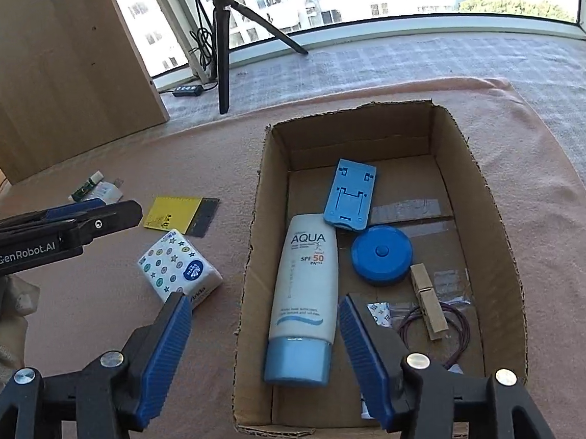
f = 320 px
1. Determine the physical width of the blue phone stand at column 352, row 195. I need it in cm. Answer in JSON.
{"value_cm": 4}
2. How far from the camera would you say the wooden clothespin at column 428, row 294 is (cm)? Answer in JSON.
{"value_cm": 20}
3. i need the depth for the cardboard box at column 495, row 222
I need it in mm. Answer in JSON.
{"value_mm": 169}
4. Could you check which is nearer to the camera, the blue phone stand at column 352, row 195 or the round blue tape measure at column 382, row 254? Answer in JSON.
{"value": "round blue tape measure"}
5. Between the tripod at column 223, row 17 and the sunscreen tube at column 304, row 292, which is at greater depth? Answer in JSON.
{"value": "tripod"}
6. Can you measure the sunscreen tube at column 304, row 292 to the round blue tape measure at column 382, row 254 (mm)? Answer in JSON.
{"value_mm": 70}
